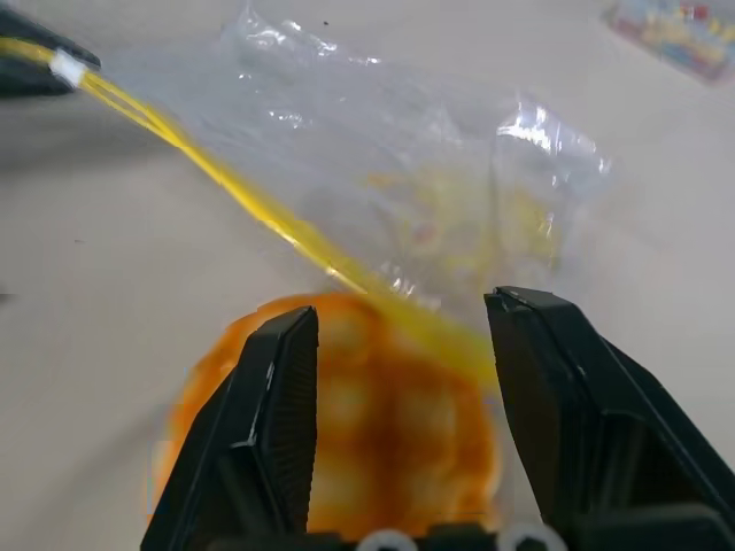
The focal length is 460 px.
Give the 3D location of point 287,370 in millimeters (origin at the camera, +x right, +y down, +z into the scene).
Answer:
(-13, 16, 75)

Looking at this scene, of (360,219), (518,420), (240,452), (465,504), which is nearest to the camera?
(240,452)

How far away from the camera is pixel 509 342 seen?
8.7 cm

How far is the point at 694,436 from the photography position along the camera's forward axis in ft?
0.198

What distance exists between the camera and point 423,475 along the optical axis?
118mm

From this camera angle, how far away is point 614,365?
0.066 m

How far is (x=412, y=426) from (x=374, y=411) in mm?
11

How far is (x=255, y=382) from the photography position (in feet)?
0.229

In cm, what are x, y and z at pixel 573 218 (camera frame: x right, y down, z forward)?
(9.1, -2.4, 19.7)

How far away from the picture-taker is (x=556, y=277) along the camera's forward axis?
0.587 ft

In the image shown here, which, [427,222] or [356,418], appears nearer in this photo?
[356,418]

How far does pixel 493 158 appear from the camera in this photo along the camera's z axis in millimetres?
212

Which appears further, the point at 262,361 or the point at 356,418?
the point at 356,418

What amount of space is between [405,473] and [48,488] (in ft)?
0.308

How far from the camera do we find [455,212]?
19.4 cm

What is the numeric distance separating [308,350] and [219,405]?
3.2 cm

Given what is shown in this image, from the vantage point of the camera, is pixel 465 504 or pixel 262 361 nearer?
pixel 262 361

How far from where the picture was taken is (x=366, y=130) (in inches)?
8.43

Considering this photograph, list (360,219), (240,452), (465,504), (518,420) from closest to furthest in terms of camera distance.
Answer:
(240,452) < (518,420) < (465,504) < (360,219)

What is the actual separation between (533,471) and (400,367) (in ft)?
0.189

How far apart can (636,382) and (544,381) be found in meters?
0.012

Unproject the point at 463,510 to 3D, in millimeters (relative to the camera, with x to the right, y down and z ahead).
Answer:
(25, 61, 115)

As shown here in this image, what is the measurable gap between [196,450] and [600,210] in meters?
0.197
